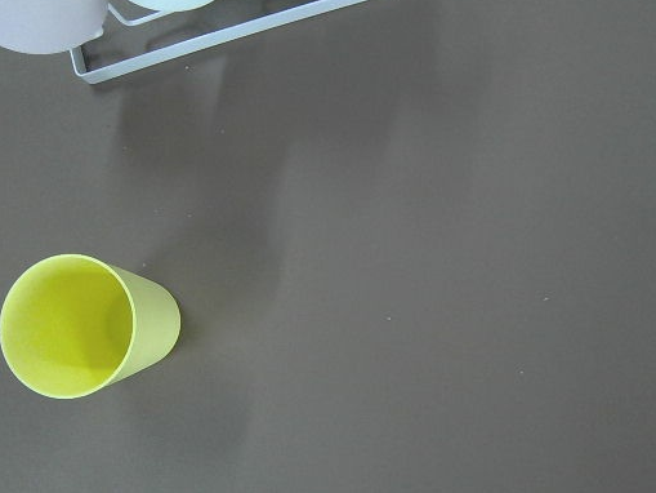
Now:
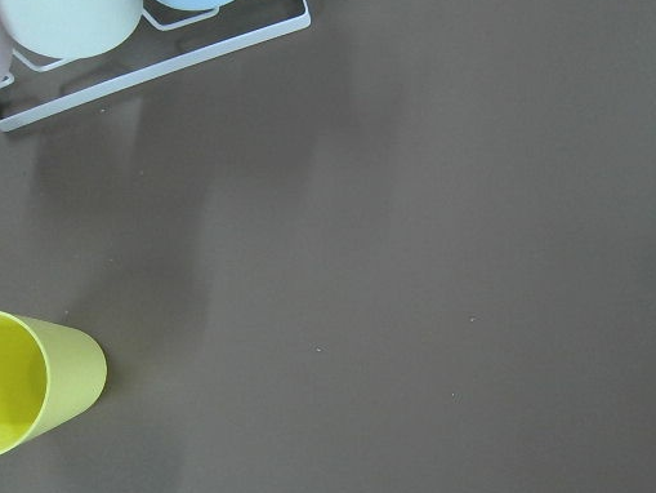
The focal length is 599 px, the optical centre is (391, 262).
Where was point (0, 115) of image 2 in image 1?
[87, 67]
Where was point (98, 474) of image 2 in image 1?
[167, 424]
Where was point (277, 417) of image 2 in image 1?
[343, 382]
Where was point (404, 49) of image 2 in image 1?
[492, 19]
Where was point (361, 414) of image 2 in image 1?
[427, 386]
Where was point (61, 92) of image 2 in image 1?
[147, 48]
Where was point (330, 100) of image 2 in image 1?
[413, 67]
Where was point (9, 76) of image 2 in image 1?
[100, 29]
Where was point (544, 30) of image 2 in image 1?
[639, 5]
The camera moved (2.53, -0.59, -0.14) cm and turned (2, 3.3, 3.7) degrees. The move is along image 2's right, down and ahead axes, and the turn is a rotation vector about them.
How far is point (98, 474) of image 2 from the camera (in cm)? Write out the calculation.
Match in image 1: (167, 424)
Lens distortion: small
Without the rotation = (167, 424) rotated by (-2, -3.3, -3.7) degrees = (136, 467)
Parallax in x = 136 − 98 = 38 px
Pixels from centre = 136 − 391 = -255 px
Depth = (focal length × move right − pixels from centre × move ahead) / parallax = (599 × 2.53 − (-255) × (-0.14)) / 38 = (1515.47 − 35.7) / 38 = 1479.77 / 38 = 38.9 cm
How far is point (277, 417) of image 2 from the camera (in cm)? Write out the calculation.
Match in image 1: (343, 382)
Lens distortion: small
Without the rotation = (343, 382) rotated by (-2, -3.3, -3.7) degrees = (316, 409)
Parallax in x = 316 − 277 = 39 px
Pixels from centre = 316 − 391 = -75 px
Depth = (focal length × move right − pixels from centre × move ahead) / parallax = (599 × 2.53 − (-75) × (-0.14)) / 39 = (1515.47 − 10.5) / 39 = 1504.97 / 39 = 38.6 cm
